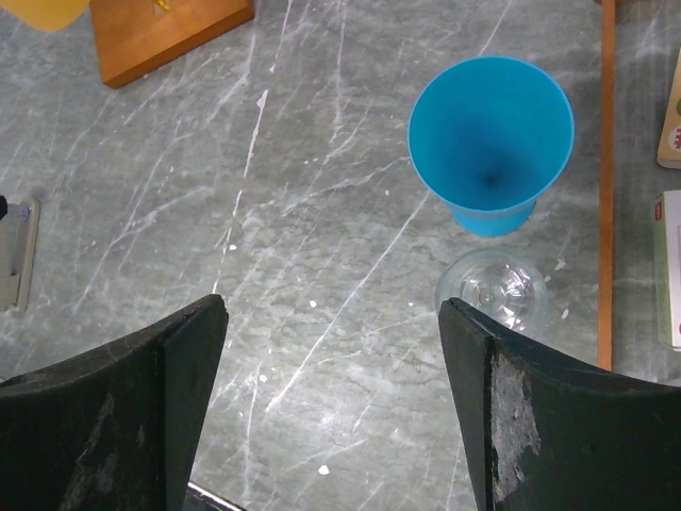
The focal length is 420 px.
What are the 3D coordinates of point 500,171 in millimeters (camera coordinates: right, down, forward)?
(119, -63, 326)

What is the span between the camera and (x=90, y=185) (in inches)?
20.85

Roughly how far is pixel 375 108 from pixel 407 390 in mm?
272

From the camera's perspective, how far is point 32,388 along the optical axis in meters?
0.062

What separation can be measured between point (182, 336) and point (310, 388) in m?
0.326

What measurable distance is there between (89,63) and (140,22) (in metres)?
0.110

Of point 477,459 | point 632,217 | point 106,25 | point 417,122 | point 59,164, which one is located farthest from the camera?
point 59,164

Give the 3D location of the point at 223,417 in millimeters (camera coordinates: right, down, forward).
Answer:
(-132, 175, 440)

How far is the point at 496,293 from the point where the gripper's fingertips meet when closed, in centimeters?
22.8

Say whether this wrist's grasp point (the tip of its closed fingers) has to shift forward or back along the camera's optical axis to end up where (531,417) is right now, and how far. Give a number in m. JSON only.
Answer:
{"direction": "back", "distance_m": 0.070}

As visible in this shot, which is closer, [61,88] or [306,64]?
[306,64]

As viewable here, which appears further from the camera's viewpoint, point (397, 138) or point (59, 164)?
point (59, 164)

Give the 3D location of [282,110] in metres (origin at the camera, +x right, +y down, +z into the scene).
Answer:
(-0.071, -0.152, 0.447)

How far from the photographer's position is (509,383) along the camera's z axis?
9.0 cm

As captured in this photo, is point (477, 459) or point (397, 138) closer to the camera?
point (477, 459)

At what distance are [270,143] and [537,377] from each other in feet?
1.358

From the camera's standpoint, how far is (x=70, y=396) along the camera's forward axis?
0.203 ft

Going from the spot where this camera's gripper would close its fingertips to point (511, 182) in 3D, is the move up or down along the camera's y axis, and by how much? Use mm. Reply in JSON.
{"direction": "up", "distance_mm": 72}

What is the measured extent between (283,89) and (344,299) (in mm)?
234

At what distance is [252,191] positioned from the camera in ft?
1.480

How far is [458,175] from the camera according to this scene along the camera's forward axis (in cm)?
30.5

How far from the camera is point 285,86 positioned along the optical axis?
0.449 meters

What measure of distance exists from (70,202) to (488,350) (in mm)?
597

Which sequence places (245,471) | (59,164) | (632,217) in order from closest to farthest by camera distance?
(632,217), (245,471), (59,164)

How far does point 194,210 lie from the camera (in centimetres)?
47.4

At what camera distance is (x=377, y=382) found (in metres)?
0.390

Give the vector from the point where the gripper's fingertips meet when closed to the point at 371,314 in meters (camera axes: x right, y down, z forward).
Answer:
(0.025, 0.042, 0.248)
